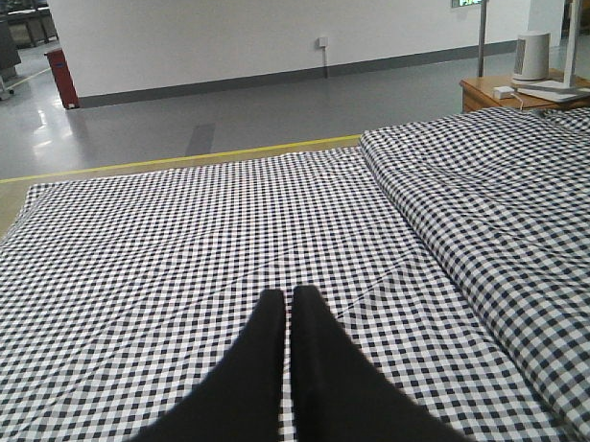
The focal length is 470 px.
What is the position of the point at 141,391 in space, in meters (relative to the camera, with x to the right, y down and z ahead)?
(-0.224, 0.249, 0.707)

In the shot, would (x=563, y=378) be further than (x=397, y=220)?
No

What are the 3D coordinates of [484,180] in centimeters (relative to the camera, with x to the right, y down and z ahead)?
(41.4, -8.8, 104.6)

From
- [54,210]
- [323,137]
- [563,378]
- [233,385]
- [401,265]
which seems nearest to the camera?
[233,385]

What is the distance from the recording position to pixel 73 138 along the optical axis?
12.508 feet

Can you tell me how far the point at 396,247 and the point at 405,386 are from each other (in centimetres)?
34.2

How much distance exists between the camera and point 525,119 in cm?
126.3

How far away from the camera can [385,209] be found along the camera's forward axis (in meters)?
1.10

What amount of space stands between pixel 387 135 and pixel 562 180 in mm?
510

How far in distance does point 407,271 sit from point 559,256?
245mm

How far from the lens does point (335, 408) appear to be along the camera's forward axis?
0.226 ft

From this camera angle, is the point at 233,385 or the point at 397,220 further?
the point at 397,220

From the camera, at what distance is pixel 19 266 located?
1081mm

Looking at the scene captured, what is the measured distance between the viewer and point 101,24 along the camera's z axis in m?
4.30

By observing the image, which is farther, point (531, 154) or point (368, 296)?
point (531, 154)

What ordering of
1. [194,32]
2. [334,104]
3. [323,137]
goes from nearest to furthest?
[323,137], [334,104], [194,32]

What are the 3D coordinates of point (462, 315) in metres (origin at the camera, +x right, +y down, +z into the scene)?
(0.264, 0.149, 0.766)

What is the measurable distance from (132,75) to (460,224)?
4.35 meters

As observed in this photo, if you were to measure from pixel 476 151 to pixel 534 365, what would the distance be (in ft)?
2.19

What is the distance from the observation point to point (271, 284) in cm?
90.1

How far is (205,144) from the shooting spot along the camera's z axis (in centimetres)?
326.5

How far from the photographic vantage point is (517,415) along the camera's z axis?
60.6cm

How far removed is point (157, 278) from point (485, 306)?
24.01 inches
